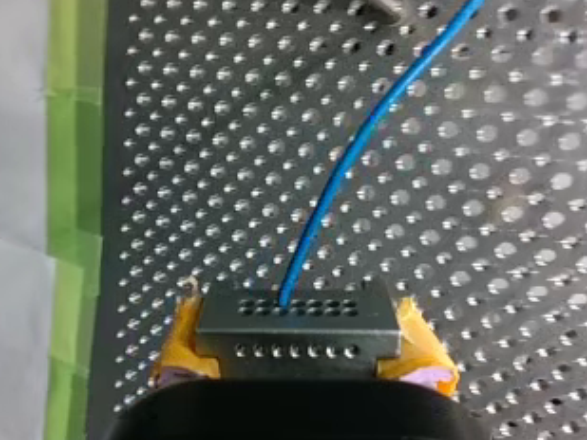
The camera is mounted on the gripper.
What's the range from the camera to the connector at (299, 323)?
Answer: approx. 0.114 meters
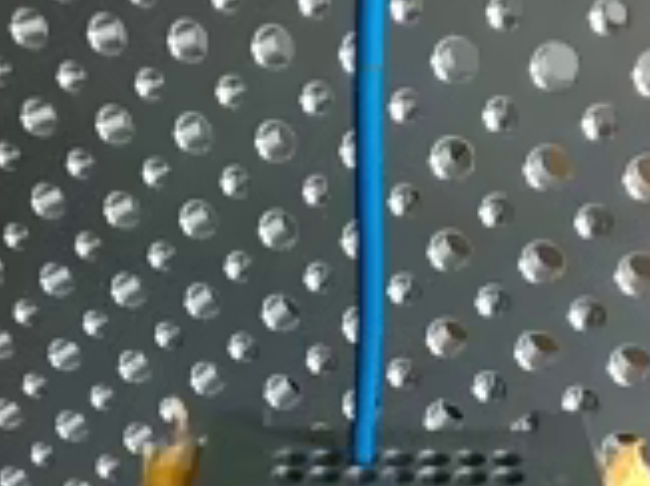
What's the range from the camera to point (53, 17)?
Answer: approx. 0.275 meters
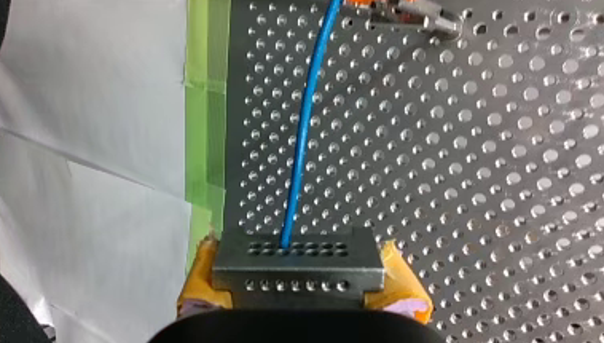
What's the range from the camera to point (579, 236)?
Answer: approx. 0.336 meters
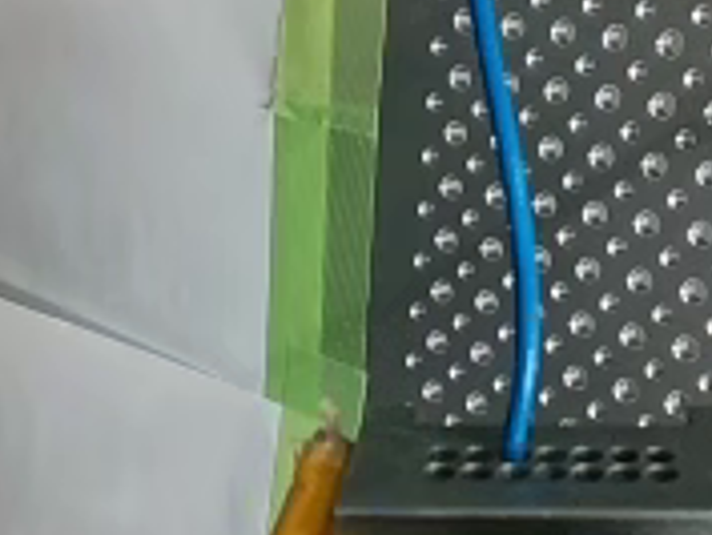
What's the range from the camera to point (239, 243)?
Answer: approx. 0.520 meters
